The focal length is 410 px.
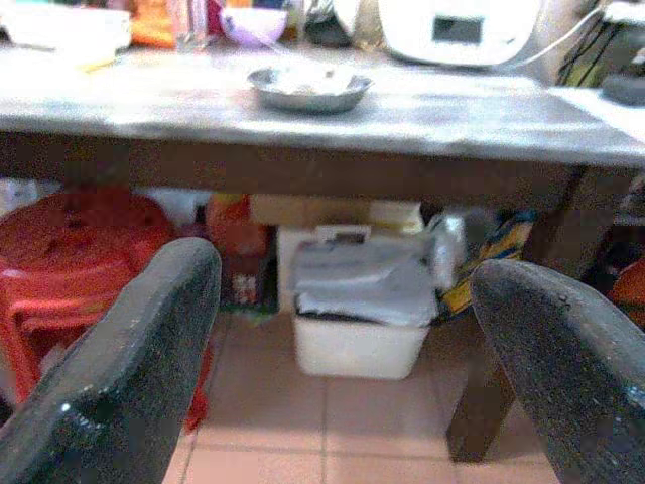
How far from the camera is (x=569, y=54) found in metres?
0.951

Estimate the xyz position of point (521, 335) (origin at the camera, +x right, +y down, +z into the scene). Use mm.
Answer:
(41, 20, 84)

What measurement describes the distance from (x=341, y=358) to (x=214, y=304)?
93.7cm

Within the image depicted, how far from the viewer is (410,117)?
48.8 cm

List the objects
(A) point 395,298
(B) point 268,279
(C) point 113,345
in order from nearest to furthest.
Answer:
(C) point 113,345 < (A) point 395,298 < (B) point 268,279

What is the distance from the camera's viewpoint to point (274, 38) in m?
0.858

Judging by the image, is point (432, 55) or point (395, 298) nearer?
point (432, 55)

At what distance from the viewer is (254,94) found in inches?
21.13

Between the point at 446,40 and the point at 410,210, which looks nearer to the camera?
the point at 446,40

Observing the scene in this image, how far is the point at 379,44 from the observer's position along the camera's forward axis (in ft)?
3.047

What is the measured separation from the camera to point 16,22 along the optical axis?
2.324ft

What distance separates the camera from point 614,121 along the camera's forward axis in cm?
53.6

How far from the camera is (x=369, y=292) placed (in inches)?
36.10

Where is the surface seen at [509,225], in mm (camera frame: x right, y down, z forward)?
(407, -34, 904)

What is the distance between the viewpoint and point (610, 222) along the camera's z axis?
49.7 cm

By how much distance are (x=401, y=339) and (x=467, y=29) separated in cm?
64.7

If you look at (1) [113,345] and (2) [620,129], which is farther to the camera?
(2) [620,129]

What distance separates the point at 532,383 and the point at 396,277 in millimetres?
891

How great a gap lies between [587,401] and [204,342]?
0.075 metres

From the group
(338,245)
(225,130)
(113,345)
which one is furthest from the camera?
(338,245)

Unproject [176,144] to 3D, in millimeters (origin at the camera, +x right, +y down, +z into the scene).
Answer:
(-166, -107, 453)

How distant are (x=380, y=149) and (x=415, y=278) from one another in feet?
1.917

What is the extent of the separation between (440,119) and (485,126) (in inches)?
2.02
